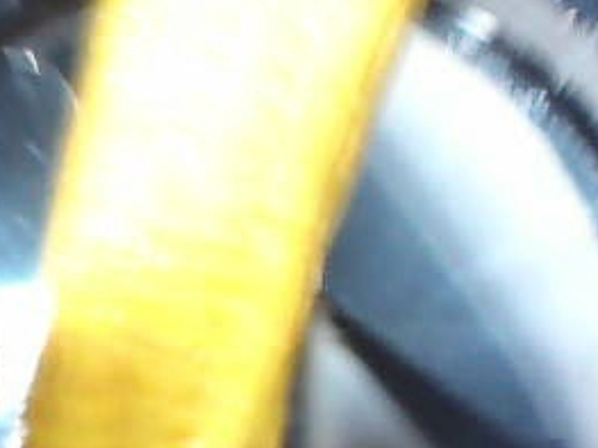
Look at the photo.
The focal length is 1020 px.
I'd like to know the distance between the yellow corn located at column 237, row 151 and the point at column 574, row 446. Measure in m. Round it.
0.09m
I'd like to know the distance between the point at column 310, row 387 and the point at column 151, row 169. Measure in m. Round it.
0.03m
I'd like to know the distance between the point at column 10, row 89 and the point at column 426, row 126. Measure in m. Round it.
0.07m
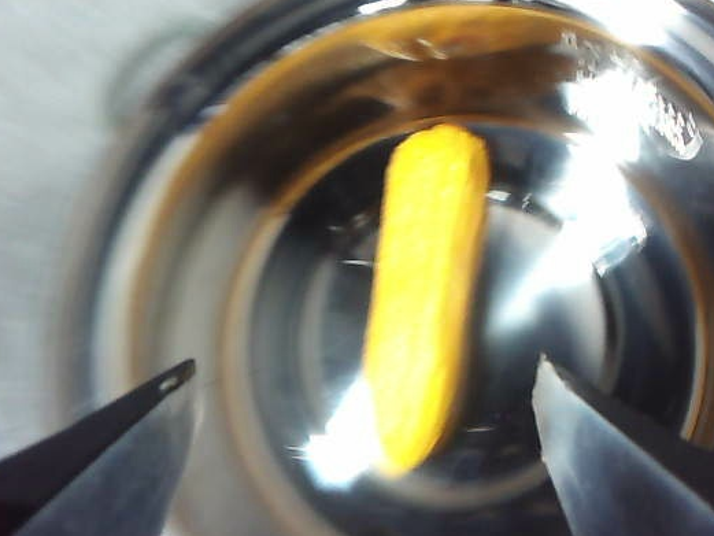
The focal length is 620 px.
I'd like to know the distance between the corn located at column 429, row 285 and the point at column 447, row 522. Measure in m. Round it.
0.10m
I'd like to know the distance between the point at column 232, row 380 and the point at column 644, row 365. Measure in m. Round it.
0.17m
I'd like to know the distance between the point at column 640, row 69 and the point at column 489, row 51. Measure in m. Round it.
0.05m
